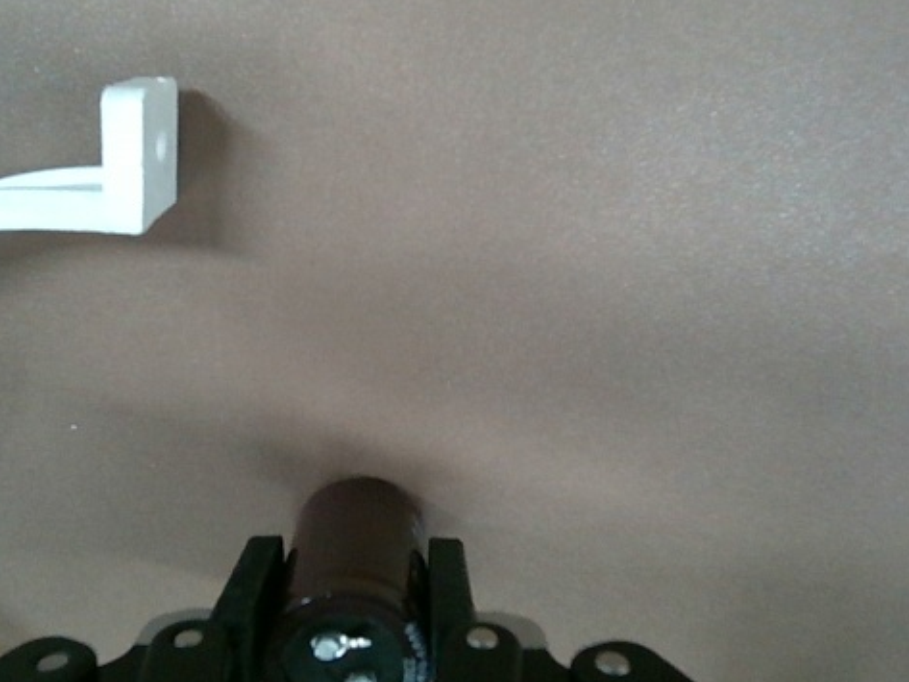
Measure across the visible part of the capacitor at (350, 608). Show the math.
Actual size ≈ 2.4 cm
Edges: (283, 608), (423, 608)
Size in the image = 423 − 283 = 140 px
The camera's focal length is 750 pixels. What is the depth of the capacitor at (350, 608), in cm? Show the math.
Distance from the camera = focal length × actual size ÷ size in the image = 750 × 2.4 ÷ 140 = 12.9 cm
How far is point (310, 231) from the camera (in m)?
0.15
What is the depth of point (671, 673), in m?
0.11
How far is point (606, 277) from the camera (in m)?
0.15
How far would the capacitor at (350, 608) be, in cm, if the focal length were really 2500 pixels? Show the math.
Distance from the camera = focal length × actual size ÷ size in the image = 2500 × 2.4 ÷ 140 = 42.9 cm
